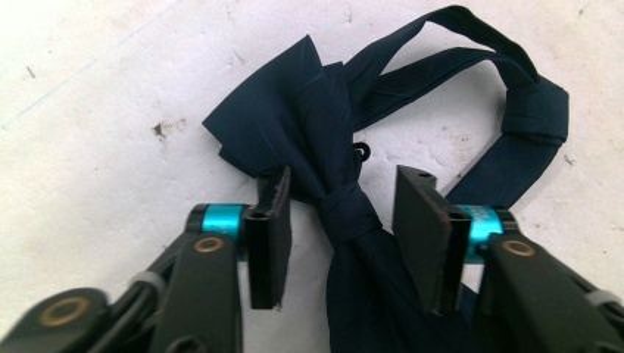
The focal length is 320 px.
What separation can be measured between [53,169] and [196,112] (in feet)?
0.189

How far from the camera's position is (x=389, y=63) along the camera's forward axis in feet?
0.410

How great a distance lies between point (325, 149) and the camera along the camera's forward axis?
0.311 ft

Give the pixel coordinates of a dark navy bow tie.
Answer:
(308, 124)

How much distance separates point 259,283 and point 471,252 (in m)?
0.048

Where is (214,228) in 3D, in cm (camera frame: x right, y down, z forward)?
(-2.3, 1.2, 7.6)

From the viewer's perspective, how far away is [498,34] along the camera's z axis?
0.117m

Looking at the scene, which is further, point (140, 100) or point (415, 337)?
point (140, 100)

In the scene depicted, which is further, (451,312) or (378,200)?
(378,200)

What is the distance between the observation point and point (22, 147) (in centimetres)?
12.1

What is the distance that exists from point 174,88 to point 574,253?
162mm

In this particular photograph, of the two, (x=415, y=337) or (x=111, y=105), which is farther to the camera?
(x=111, y=105)

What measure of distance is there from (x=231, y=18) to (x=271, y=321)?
0.385ft

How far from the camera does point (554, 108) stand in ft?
0.363

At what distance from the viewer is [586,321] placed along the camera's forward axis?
0.152 ft

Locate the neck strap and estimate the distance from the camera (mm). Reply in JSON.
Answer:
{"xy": [515, 109], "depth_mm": 116}

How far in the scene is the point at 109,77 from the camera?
125mm

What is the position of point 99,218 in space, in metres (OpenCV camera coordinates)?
(-0.079, 0.016, 0.117)

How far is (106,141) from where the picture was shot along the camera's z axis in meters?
0.121
